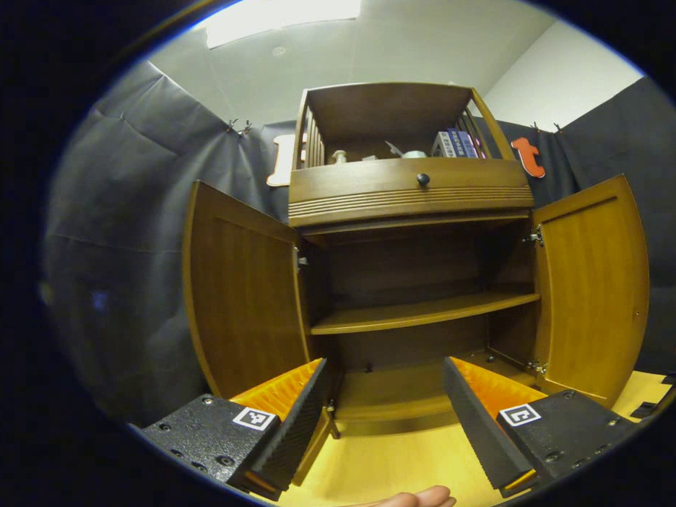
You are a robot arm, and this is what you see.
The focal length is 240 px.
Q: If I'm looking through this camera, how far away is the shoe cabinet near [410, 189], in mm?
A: Approx. 429 millimetres
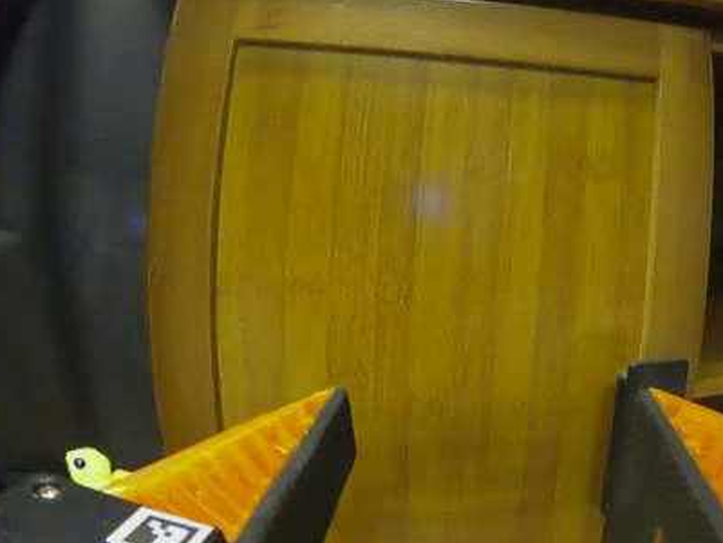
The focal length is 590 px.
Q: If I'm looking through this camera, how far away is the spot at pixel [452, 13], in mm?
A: Approx. 230 millimetres
